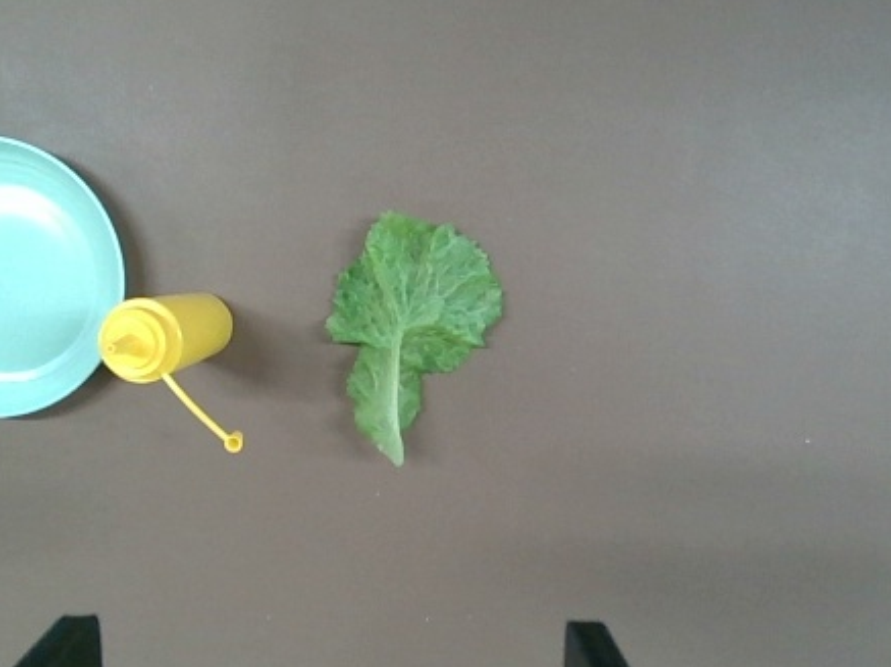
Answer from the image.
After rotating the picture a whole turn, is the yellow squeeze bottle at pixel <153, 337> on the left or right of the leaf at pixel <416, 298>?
left
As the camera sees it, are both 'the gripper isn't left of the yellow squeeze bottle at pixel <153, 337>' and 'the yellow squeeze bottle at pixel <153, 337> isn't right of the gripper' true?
yes
